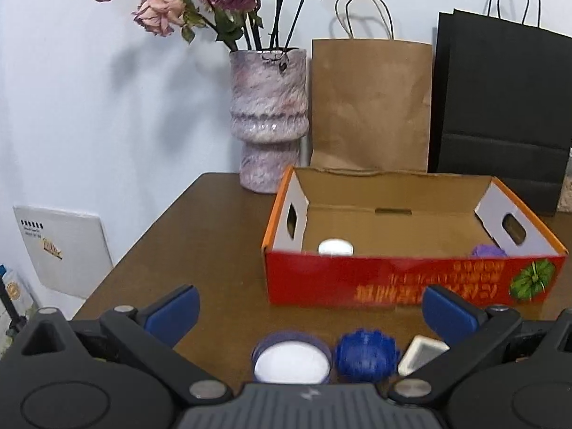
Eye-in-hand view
the red box near column 413, row 229 distance from lens ... 19.4 in
Euclidean distance the vase near column 270, row 98 to the red box near column 413, row 229 ... 11.3 in
the white cap near column 338, row 244 depth value ... 16.3 in
